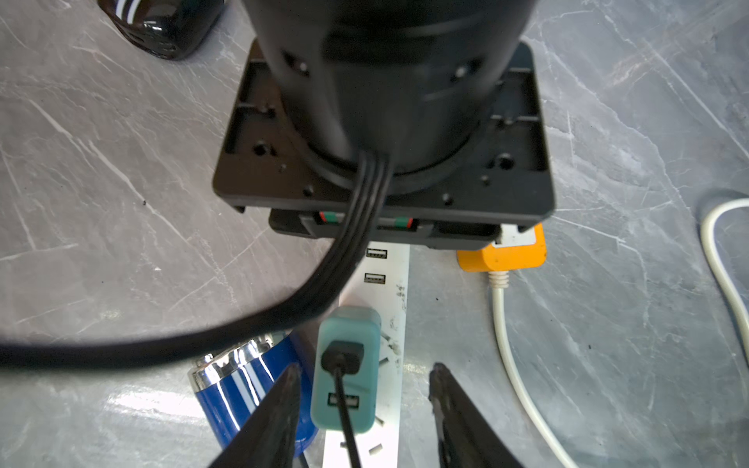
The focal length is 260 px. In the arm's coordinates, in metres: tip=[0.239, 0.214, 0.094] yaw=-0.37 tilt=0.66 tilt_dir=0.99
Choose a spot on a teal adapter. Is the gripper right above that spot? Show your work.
Teal adapter: at (360, 381)
Going straight down, the gripper lands at: (363, 369)
Gap right in the image ≈ 0.001 m
Gap up in the image ≈ -0.007 m
Image right, in the arm's axes = (cos(yaw), sin(yaw)) = (cos(-0.37), sin(-0.37)) = (0.932, -0.362)
Image up, in the arm's axes = (-sin(yaw), cos(yaw)) = (0.362, 0.932)
Move = gap right × image right + gap up × image up = 0.001 × (0.932, -0.362) + (-0.007) × (0.362, 0.932) = (-0.002, -0.007) m
Goal = tip + move = (0.239, 0.214) + (-0.002, -0.007) = (0.237, 0.207) m
Length of the move = √((-0.002)² + (-0.007)²) = 0.007 m
Lined up (within 0.02 m)? 0.007 < 0.02, so yes
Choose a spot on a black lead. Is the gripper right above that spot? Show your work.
Black lead: at (344, 405)
Going straight down, the gripper lands at: (363, 369)
Gap right in the image ≈ -0.008 m
Gap up in the image ≈ -0.008 m
Image right, in the arm's axes = (cos(yaw), sin(yaw)) = (cos(-0.37), sin(-0.37)) = (0.932, -0.362)
Image up, in the arm's axes = (-sin(yaw), cos(yaw)) = (0.362, 0.932)
Move = gap right × image right + gap up × image up = -0.008 × (0.932, -0.362) + (-0.008) × (0.362, 0.932) = (-0.010, -0.005) m
Goal = tip + move = (0.239, 0.214) + (-0.010, -0.005) = (0.229, 0.209) m
Length of the move = √((-0.010)² + (-0.005)²) = 0.011 m
Lined up (within 0.02 m)? 0.011 < 0.02, so yes
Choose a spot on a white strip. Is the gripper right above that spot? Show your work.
White strip: at (391, 283)
Going straight down, the gripper lands at: (363, 369)
Gap right in the image ≈ 0.024 m
Gap up in the image ≈ 0.031 m
Image right, in the arm's axes = (cos(yaw), sin(yaw)) = (cos(-0.37), sin(-0.37)) = (0.932, -0.362)
Image up, in the arm's axes = (-sin(yaw), cos(yaw)) = (0.362, 0.932)
Move = gap right × image right + gap up × image up = 0.024 × (0.932, -0.362) + 0.031 × (0.362, 0.932) = (0.034, 0.020) m
Goal = tip + move = (0.239, 0.214) + (0.034, 0.020) = (0.273, 0.234) m
Length of the move = √(0.034² + 0.020²) = 0.039 m
Lined up (within 0.02 m)? 0.039 ≥ 0.02, so no
